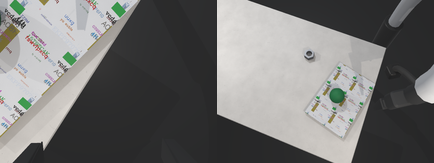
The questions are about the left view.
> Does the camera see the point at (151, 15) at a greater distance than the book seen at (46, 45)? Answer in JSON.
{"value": true}
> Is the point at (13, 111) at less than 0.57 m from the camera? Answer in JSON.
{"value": true}
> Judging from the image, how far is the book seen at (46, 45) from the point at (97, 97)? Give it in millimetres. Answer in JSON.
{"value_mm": 864}
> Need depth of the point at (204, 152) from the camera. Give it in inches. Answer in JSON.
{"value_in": 46.4}
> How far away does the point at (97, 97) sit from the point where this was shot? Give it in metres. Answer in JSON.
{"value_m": 1.079}
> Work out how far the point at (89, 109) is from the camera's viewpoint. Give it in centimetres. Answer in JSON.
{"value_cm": 109.3}
